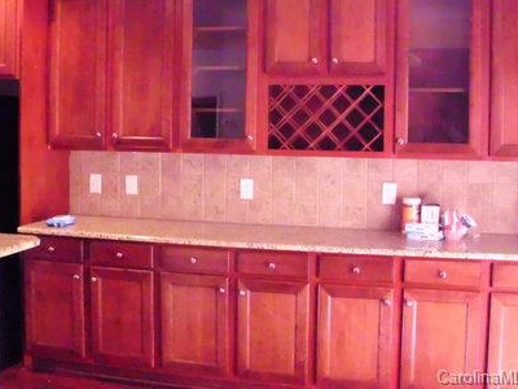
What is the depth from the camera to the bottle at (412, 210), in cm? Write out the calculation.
Edges: (411, 197), (411, 223)
Physical size parallel to the image plane ≈ 15.6 cm
Size in pixels = 223 − 197 = 26 px
Focal length ≈ 730 px
Distance = focal length × physical size / size in pixels = 730 × 15.6 / 26 = 438.0 cm
